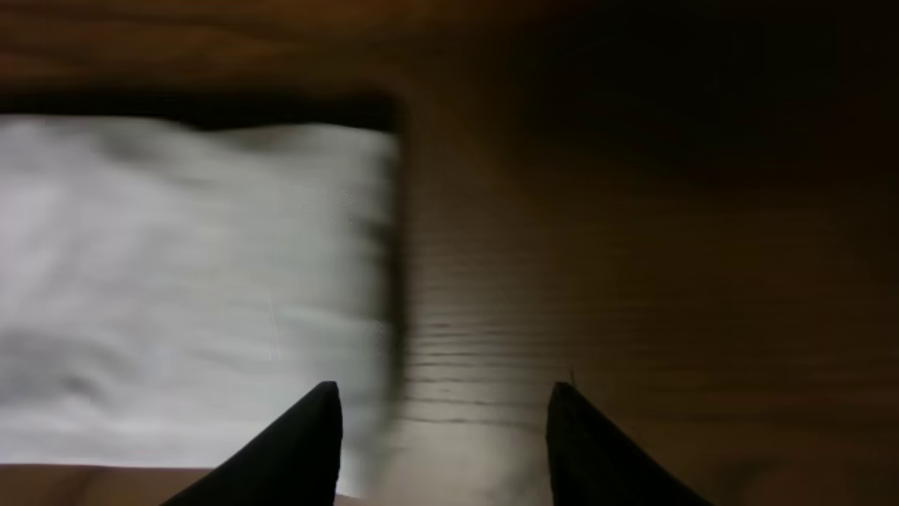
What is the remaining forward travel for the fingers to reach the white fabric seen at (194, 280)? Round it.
Approx. 0.11 metres.
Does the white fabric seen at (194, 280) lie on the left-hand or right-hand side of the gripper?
Left.
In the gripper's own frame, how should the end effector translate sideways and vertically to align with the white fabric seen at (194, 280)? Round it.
Left by 0.12 metres / down by 0.03 metres.
